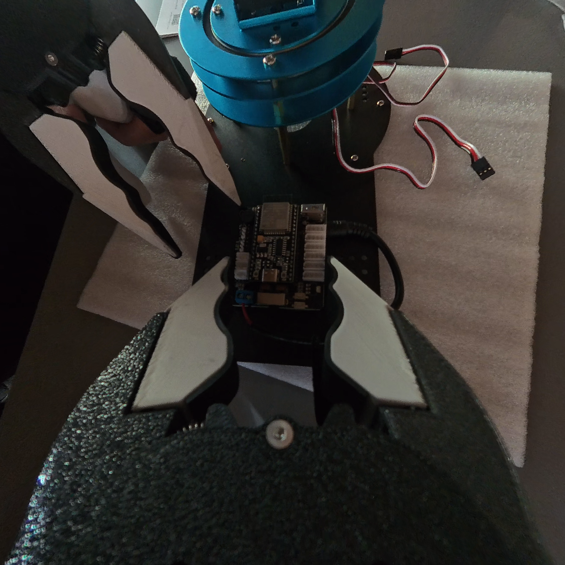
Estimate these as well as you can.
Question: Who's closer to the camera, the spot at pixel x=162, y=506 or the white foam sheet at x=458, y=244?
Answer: the spot at pixel x=162, y=506

